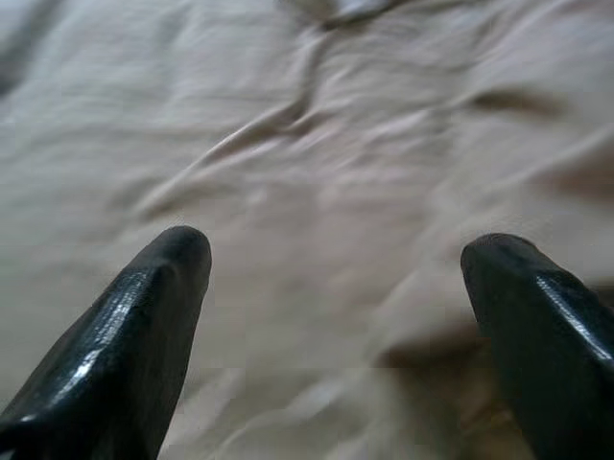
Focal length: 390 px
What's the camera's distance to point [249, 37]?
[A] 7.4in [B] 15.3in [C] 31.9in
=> B
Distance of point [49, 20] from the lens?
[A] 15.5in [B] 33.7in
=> A
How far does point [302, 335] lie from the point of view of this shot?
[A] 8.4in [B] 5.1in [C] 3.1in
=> A
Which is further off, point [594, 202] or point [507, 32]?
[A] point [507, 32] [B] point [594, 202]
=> A
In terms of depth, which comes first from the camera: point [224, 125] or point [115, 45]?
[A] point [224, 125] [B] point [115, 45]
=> A
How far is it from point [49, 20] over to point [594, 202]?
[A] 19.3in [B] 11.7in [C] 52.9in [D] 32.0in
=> A
